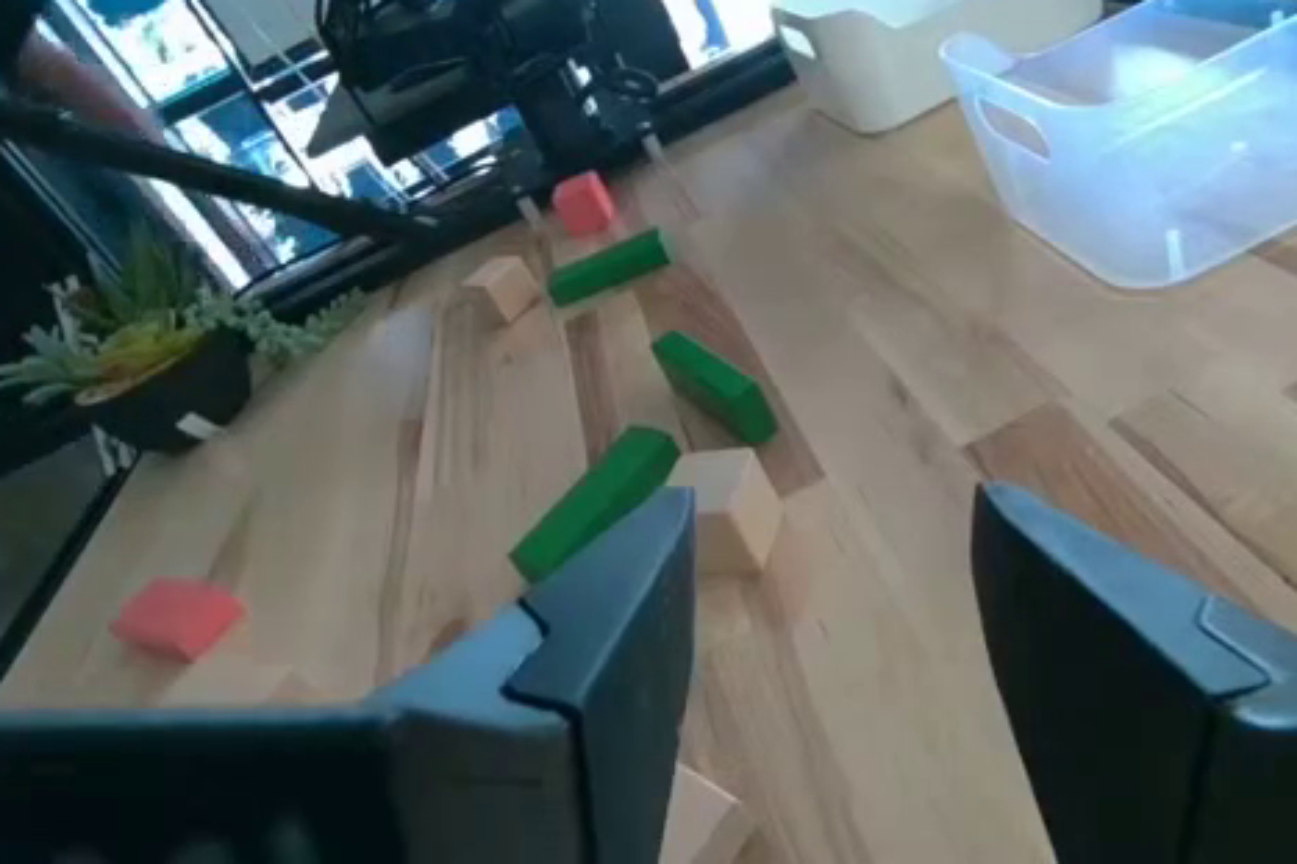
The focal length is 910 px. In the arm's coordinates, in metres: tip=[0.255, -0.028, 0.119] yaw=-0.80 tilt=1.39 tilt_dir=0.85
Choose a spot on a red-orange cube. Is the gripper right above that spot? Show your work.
Red-orange cube: pixel (181, 612)
Spot straight below the gripper: below the picture
Gap right in the picture: about -0.338 m
Gap up in the picture: about 0.199 m
Picture right, in the arm's axes = (cos(yaw), sin(yaw)) = (cos(-0.80), sin(-0.80)) = (0.697, -0.717)
Picture up, in the arm's axes = (-sin(yaw), cos(yaw)) = (0.717, 0.697)
Move = gap right * picture right + gap up * picture up = -0.338 * (0.697, -0.717) + 0.199 * (0.717, 0.697) = (-0.093, 0.381) m
Target = tip + move = (0.255, -0.028) + (-0.093, 0.381) = (0.162, 0.353) m
Length of the move = sqrt((-0.093)^2 + 0.381^2) = 0.392 m
Lined up (within 0.02 m)? 0.392 >= 0.02, so no
